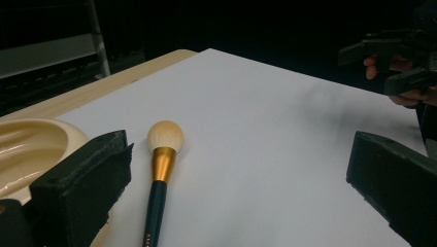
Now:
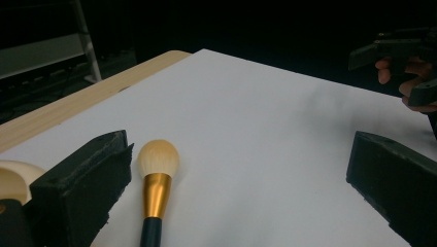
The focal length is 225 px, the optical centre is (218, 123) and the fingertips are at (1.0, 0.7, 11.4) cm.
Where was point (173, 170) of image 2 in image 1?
[178, 146]
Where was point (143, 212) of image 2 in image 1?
[151, 177]
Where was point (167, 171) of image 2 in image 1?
[173, 146]
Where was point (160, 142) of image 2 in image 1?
[167, 122]
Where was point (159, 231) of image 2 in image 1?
[164, 193]
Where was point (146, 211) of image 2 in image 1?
[154, 176]
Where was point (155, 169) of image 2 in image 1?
[163, 144]
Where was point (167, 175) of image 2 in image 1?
[173, 149]
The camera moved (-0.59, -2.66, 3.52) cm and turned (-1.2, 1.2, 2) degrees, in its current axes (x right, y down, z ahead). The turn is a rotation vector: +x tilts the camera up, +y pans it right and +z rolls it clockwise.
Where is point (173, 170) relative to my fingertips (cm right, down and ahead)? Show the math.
Match in image 1: (178, 146)
Lens distortion: small
With the camera's turn undone = (178, 146) rotated by (1.2, -1.2, -2) degrees = (174, 143)
Disparity in y = 143 − 170 = -27 px
Pixels from centre = 143 − 123 = 20 px
Depth = (focal length × move down − pixels from centre × move ahead) / disparity = (225 × (-2.66) − 20 × 3.52) / (-27) = (-598.5 − 70.4) / (-27) = -668.9 / (-27) = 24.8 cm
Right of the camera = (x − centre x) × depth / focal length = (173 − 218) × 24.8 / 225 = -5.0 cm
Down from the camera = (y − centre y) × depth / focal length = (170 − 123) × 24.8 / 225 = 5.2 cm
Offset = (right, down, depth) − fingertips = (-5.0, 5.2, 24.8) − (1.0, 0.7, 11.4) = (-6.0, 4.5, 13.4) cm
Would the fingertips close on that exact spot? no
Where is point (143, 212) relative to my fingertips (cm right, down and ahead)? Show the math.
Match in image 1: (151, 177)
Lens distortion: small
With the camera's turn undone = (151, 177) rotated by (1.2, -1.2, -2) degrees = (148, 175)
Disparity in y = 175 − 212 = -37 px
Pixels from centre = 175 − 123 = 52 px
Depth = (focal length × move down − pixels from centre × move ahead) / disparity = (225 × (-2.66) − 52 × 3.52) / (-37) = (-598.5 − 183.04) / (-37) = -781.54 / (-37) = 21.1 cm
Right of the camera = (x − centre x) × depth / focal length = (143 − 218) × 21.1 / 225 = -7.0 cm
Down from the camera = (y − centre y) × depth / focal length = (212 − 123) × 21.1 / 225 = 8.3 cm
Offset = (right, down, depth) − fingertips = (-7.0, 8.3, 21.1) − (1.0, 0.7, 11.4) = (-8.0, 7.6, 9.7) cm
Would the fingertips close on that exact spot? no
